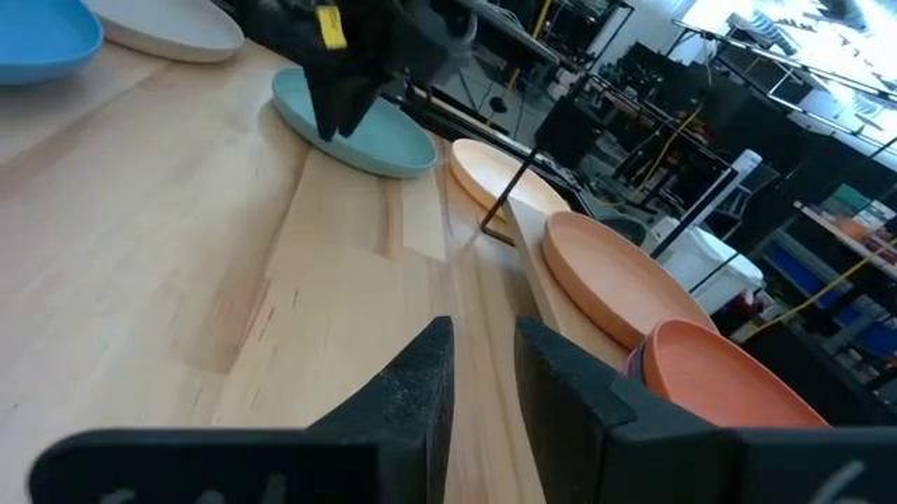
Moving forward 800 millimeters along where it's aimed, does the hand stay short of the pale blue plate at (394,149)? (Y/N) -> N
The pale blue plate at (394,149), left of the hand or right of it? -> left
